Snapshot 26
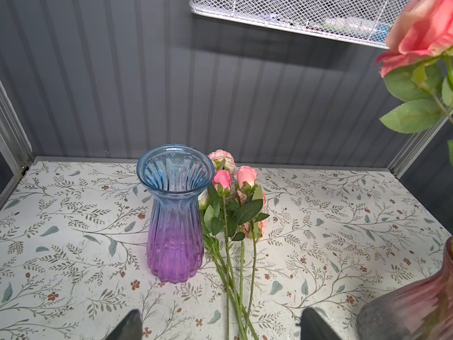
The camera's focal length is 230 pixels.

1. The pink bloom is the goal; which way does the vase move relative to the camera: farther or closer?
Farther
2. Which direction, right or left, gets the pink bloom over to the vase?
Left
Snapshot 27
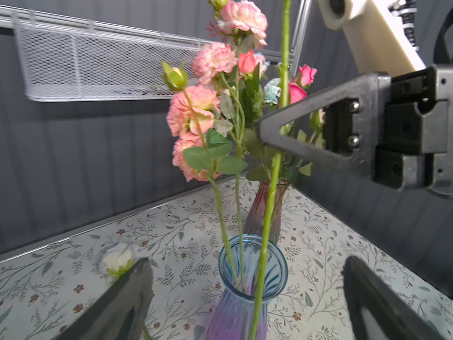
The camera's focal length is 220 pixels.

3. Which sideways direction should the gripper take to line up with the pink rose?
Left
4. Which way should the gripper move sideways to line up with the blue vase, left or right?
Left
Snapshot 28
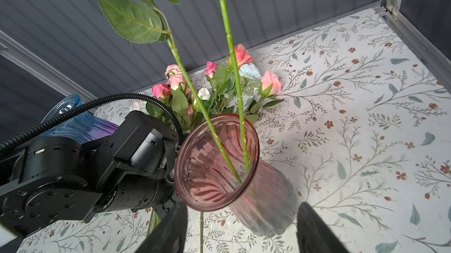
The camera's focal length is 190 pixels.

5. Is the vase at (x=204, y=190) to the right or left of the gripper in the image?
Left
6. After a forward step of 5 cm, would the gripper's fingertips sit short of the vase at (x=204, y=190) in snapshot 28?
Yes
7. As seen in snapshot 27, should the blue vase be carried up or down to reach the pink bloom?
Up
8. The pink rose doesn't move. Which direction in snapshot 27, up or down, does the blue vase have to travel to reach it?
Up
